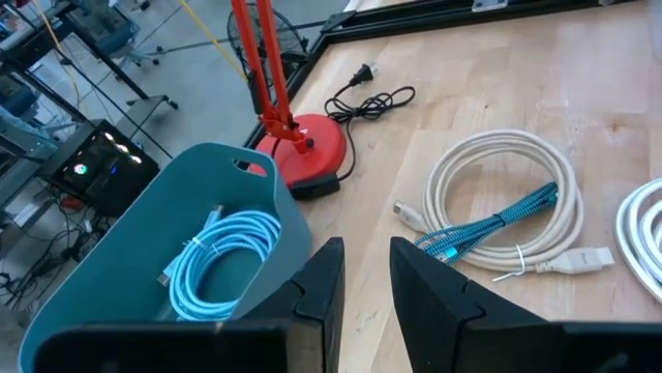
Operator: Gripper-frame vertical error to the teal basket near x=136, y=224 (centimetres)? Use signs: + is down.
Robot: 11.7
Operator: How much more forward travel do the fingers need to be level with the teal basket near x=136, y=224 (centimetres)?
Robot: 26.0
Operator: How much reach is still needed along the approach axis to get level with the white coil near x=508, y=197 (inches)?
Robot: 8.7
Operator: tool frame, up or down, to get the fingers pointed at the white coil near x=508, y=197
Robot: down
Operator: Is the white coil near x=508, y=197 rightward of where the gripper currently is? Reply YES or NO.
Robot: YES
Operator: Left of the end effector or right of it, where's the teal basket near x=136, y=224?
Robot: left
